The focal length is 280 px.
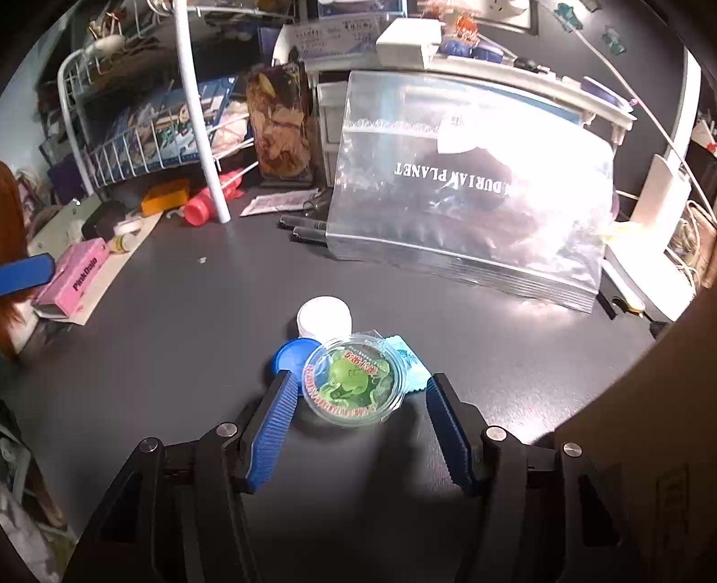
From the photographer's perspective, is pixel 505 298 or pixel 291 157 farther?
pixel 291 157

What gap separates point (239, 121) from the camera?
256mm

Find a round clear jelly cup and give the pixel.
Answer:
[353,383]

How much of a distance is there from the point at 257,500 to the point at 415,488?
74 mm

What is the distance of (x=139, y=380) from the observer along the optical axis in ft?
0.455

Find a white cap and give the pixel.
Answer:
[324, 317]

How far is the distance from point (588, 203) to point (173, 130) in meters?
0.415

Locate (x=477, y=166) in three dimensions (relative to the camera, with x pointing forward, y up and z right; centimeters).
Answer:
(17.3, 9.1, 8.5)

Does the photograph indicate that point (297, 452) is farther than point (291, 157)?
No

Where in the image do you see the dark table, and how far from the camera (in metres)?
[177, 338], 0.164 metres

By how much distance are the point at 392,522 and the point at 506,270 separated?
0.569 feet

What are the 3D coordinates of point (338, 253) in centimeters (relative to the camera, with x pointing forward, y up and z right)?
(20.9, 2.9, -1.5)

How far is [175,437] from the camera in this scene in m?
0.115

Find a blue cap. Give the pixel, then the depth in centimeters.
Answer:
[288,355], 13.7 centimeters

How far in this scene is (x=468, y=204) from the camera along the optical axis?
0.594 feet

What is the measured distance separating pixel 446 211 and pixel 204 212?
240 mm

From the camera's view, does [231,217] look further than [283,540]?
Yes

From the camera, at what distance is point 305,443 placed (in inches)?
4.64

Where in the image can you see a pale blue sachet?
[406, 357]

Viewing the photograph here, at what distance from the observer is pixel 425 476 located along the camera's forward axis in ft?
0.341

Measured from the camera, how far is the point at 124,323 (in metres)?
0.175

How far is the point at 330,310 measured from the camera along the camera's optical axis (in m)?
0.157
